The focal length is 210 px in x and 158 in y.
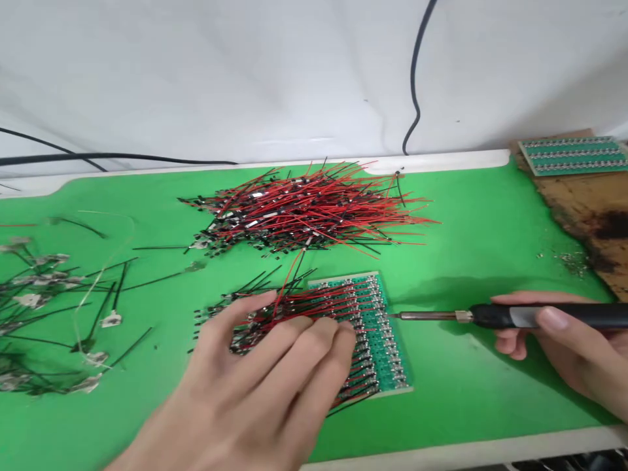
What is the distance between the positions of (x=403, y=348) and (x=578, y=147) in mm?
377

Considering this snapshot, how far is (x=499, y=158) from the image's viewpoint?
23.7 cm

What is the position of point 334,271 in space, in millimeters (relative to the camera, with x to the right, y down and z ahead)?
(22, 49, 213)

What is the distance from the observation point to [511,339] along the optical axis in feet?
0.436

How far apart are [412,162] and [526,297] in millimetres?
222

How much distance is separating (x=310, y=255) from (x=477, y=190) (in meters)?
0.223

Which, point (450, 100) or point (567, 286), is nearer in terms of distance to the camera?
point (567, 286)

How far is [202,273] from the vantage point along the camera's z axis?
9.09 inches

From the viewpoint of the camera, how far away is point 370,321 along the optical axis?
181 millimetres

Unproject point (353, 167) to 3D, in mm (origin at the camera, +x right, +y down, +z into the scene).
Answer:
(51, -113, 258)

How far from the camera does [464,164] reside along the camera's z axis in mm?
238

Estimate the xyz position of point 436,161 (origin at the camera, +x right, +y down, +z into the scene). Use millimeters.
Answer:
(157, -125, 245)

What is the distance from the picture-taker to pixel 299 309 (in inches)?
7.59

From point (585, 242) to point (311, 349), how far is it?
31.0 cm

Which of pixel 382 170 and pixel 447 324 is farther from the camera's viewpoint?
pixel 382 170

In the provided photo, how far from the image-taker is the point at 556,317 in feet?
0.347

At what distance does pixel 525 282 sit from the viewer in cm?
18.0

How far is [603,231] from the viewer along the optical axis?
180 millimetres

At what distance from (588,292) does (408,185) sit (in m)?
0.236

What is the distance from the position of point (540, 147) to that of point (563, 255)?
0.179 m
